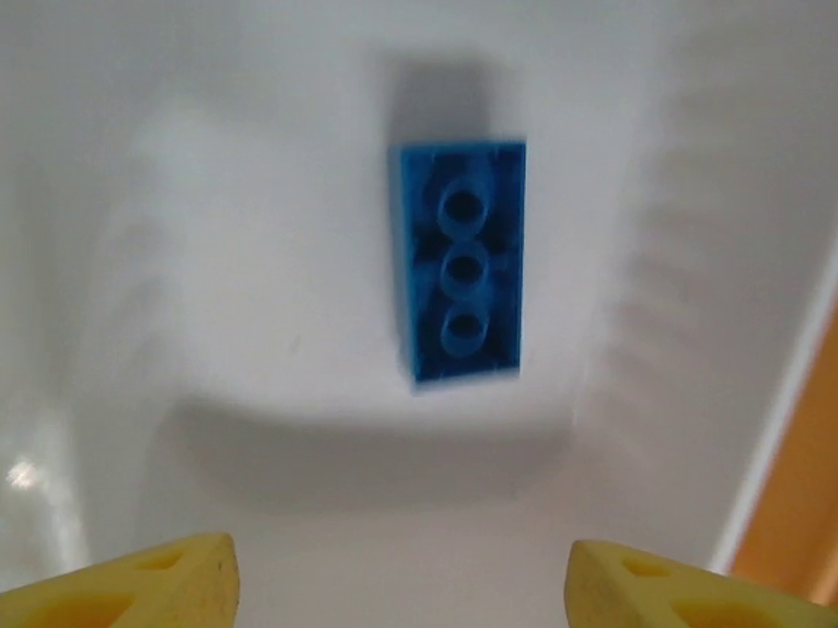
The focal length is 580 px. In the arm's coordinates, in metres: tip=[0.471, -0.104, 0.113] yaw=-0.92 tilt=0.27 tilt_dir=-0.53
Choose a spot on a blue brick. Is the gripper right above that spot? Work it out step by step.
Blue brick: pixel (459, 190)
Spot straight below the gripper: (329, 366)
Offset right in the picture ≈ 0.032 m
Offset up in the picture ≈ 0.054 m
Picture right, in the arm's axes = (cos(yaw), sin(yaw)) = (cos(-0.92), sin(-0.92)) = (0.606, -0.796)
Picture up, in the arm's axes = (-sin(yaw), cos(yaw)) = (0.796, 0.606)
Move = offset right × picture right + offset up × picture up = 0.032 × (0.606, -0.796) + 0.054 × (0.796, 0.606) = (0.062, 0.007) m
Goal = tip + move = (0.471, -0.104) + (0.062, 0.007) = (0.533, -0.097) m
Distance to move = √(0.062² + 0.007²) = 0.062 m
Lined up (within 0.02 m)? 0.062 ≥ 0.02, so no
